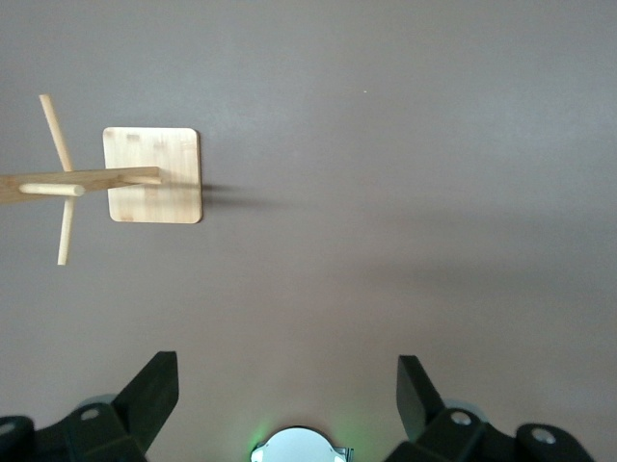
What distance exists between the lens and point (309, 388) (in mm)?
712

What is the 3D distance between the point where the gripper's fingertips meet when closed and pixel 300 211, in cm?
49.1

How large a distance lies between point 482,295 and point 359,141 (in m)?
0.351

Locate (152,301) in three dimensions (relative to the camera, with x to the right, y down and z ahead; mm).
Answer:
(-293, 123, 688)

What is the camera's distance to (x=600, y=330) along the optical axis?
670 mm

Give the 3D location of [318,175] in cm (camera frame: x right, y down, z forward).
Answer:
(1.2, -10.0, 63.0)

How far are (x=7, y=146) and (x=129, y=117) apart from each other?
226 mm

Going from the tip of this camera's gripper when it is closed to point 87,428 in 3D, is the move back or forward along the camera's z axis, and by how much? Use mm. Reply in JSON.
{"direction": "back", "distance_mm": 66}

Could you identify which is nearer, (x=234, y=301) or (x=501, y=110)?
(x=501, y=110)

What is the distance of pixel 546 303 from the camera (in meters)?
0.662

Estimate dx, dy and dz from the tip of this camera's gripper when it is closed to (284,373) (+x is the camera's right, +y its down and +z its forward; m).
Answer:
(-0.040, 0.202, 0.544)

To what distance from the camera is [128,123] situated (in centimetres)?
62.4

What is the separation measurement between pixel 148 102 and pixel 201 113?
0.089m

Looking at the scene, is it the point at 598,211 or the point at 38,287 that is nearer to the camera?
the point at 598,211

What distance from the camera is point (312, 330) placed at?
2.257 ft

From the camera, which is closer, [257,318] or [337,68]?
[337,68]

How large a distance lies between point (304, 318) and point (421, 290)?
217 millimetres

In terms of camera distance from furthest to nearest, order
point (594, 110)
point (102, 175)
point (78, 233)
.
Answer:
point (78, 233) → point (594, 110) → point (102, 175)

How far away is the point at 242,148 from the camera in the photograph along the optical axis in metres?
0.626

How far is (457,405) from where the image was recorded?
27.90 inches

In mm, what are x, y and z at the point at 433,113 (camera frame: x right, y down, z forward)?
(198, -198, 604)

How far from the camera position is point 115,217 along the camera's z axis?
25.48 inches

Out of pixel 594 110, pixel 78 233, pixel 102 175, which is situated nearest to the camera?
pixel 102 175

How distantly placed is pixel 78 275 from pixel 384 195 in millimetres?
572

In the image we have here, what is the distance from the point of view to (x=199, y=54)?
1.962 ft

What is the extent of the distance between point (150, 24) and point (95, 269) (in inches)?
16.98

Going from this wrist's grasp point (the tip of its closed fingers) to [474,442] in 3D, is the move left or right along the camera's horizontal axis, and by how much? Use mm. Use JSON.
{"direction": "right", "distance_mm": 53}
